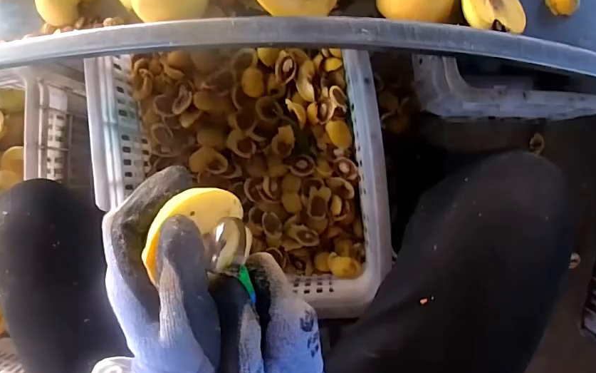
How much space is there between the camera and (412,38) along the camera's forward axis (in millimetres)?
308

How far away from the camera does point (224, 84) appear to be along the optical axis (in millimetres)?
585

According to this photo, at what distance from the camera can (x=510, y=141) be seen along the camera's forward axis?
2.415 ft

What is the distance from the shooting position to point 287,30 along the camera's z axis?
12.39 inches

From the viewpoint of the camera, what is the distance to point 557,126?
710 mm

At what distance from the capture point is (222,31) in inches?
12.46

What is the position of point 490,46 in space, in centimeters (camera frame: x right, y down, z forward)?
(15.5, -10.4, 30.3)

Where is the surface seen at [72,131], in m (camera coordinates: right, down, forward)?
(-0.358, -0.093, 0.635)

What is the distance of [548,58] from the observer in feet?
0.998

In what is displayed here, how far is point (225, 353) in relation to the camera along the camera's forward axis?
0.234 metres

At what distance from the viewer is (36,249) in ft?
1.114
